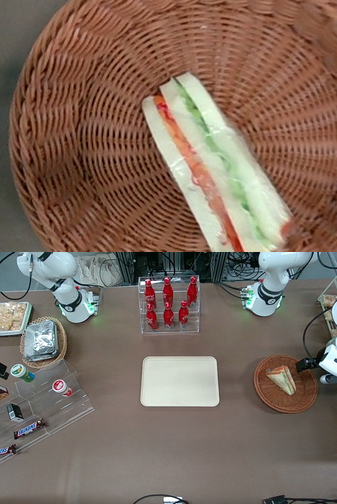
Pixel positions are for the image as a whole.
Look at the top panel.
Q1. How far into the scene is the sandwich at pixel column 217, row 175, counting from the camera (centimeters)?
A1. 30.6 cm

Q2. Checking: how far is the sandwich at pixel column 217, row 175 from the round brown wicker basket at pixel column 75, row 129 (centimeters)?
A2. 14.2 cm

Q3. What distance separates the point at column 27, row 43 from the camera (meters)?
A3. 0.394 m

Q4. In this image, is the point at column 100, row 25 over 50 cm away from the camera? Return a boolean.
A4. False

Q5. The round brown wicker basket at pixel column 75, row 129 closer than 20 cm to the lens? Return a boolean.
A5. False

